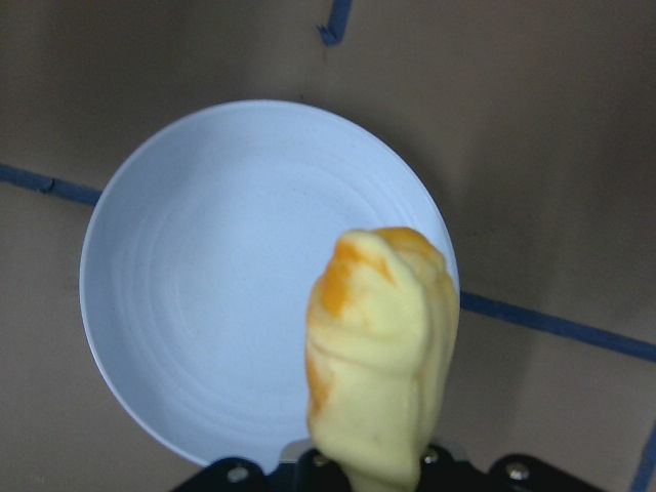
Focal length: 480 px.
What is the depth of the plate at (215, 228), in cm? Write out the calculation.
True span ~ 19.6 cm
Edges: (118, 399), (373, 136)
Span in the image = sqrt((373 - 118)**2 + (399 - 136)**2) = 366 px
Depth = focal length * true span / span in the image = 480 * 19.6 / 366 = 25.7 cm
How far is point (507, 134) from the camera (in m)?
0.262
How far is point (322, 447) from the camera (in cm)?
13.0
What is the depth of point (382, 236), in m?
0.161
